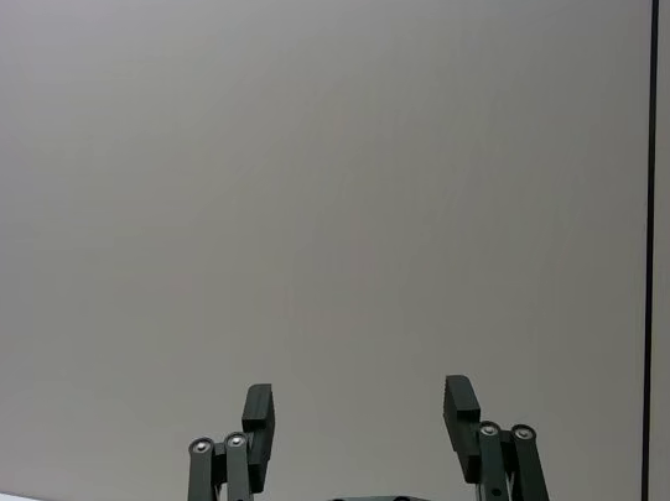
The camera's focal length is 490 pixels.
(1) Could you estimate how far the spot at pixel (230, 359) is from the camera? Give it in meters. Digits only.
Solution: 0.411
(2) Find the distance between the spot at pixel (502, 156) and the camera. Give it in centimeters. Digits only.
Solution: 34.2
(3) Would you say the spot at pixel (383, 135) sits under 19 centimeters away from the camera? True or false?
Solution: false
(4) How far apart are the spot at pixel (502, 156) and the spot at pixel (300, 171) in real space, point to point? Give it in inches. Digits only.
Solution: 6.0
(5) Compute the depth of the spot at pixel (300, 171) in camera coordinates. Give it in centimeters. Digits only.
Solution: 38.8
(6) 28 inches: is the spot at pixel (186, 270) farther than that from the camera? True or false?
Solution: false
